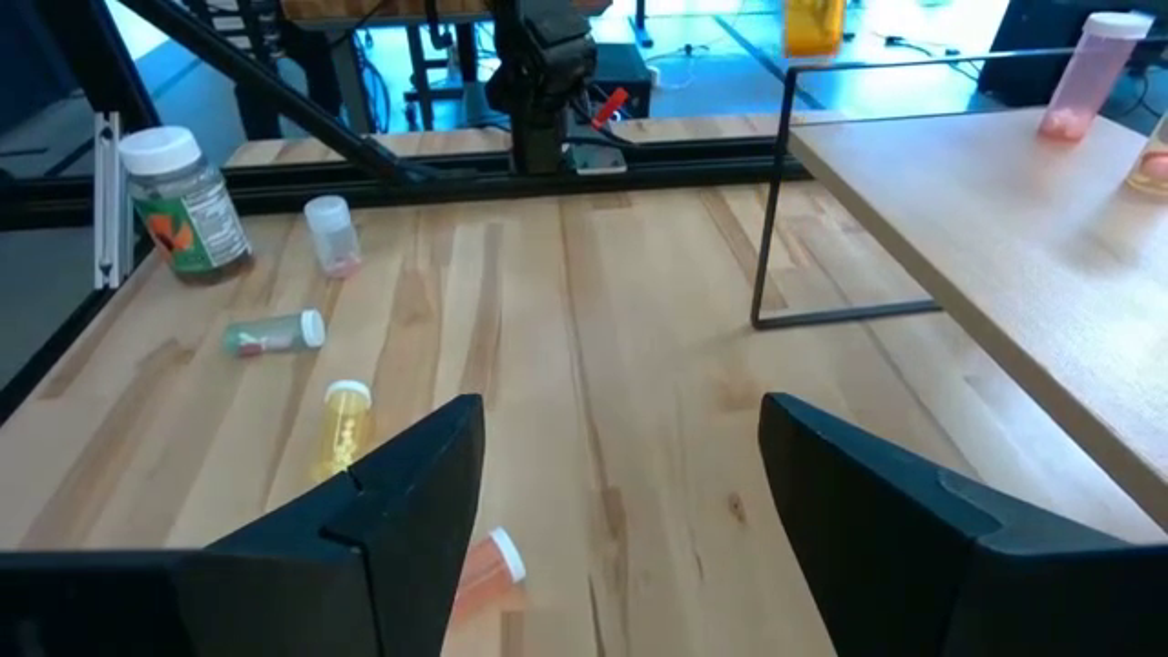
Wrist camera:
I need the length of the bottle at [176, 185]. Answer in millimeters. around 122 mm
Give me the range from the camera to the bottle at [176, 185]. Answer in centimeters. around 43.1 cm
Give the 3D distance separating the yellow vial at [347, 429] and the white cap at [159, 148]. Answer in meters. around 0.262 m
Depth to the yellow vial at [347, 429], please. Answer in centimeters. around 34.9 cm
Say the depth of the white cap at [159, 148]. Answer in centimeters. around 42.2 cm
